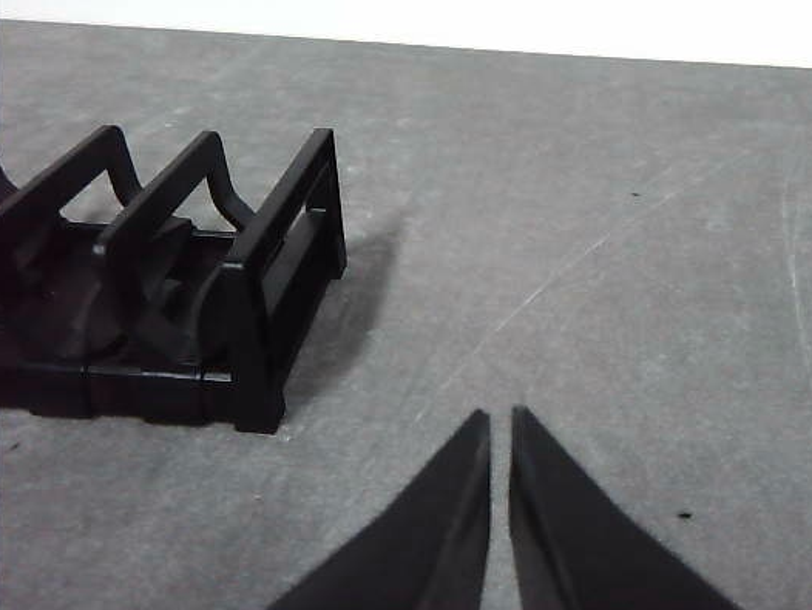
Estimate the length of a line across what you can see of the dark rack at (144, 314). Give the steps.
Real span: about 10.1 cm
Edges: (165, 422), (169, 166)
Span in pixels = sqrt((169 - 165)^2 + (422 - 166)^2) = 256 px
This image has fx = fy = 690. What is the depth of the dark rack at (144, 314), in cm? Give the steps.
Depth = focal length * real span / span in pixels = 690 * 10.1 / 256 = 27.2 cm
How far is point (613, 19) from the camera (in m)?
0.676
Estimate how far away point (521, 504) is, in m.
0.101
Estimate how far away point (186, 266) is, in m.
0.334
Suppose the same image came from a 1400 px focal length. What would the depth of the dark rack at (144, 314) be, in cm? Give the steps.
Depth = focal length * real span / span in pixels = 1400 * 10.1 / 256 = 55.2 cm
